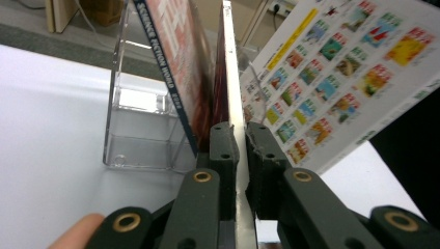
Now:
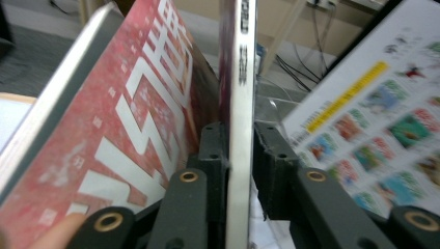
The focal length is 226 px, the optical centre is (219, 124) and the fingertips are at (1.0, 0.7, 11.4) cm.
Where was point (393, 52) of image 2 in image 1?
[321, 1]
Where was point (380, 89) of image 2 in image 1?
[314, 27]
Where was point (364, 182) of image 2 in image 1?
[307, 92]
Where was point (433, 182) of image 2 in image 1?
[344, 74]
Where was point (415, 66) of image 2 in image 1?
[333, 7]
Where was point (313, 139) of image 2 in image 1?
[272, 74]
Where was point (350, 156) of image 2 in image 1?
[297, 78]
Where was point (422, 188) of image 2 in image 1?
[339, 81]
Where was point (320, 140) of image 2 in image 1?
[277, 74]
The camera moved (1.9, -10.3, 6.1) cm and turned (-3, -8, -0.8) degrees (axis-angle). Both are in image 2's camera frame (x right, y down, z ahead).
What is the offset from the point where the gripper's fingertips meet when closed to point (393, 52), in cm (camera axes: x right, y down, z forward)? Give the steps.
Match in image 1: (321, 1)
Lens distortion: small
Without the rotation = (321, 1) rotated by (3, 8, 0.8) degrees = (368, -24)
Disparity in y = -24 − 52 = -76 px
Pixels from centre = -24 − 124 = -148 px
Depth = (focal length × move down − pixels from centre × move ahead) ÷ disparity = (226 × (-10.3) − (-148) × 6.1) ÷ (-76) = (-2327.8 − (-902.8)) ÷ (-76) = -1425 ÷ (-76) = 18.8 cm
Right of the camera ≈ 14.7 cm
Down from the camera ≈ -6.1 cm
Offset = (right, down, depth) − fingertips = (14.7, -6.1, 18.8) − (1.0, 0.7, 11.4) = (13.7, -6.8, 7.4) cm
Is that point where the fingertips would close? no
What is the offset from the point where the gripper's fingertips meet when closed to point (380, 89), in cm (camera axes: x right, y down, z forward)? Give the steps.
Match in image 1: (314, 27)
Lens distortion: small
Without the rotation = (314, 27) rotated by (3, 8, 0.8) degrees = (358, 6)
Disparity in y = 6 − 89 = -83 px
Pixels from centre = 6 − 124 = -118 px
Depth = (focal length × move down − pixels from centre × move ahead) ÷ disparity = (226 × (-10.3) − (-118) × 6.1) ÷ (-83) = (-2327.8 − (-719.8)) ÷ (-83) = -1608 ÷ (-83) = 19.4 cm
Right of the camera ≈ 14.0 cm
Down from the camera ≈ -3.0 cm
Offset = (right, down, depth) − fingertips = (14.0, -3.0, 19.4) − (1.0, 0.7, 11.4) = (13.0, -3.7, 8.0) cm
Is that point where the fingertips would close? no
